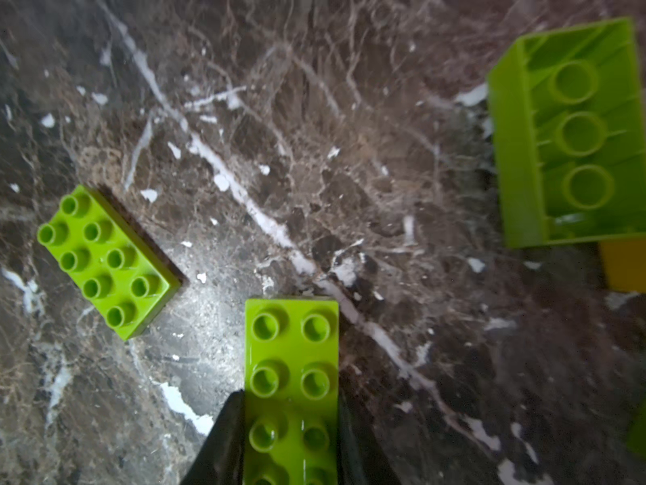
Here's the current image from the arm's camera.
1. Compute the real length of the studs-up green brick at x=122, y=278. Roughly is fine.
6 cm
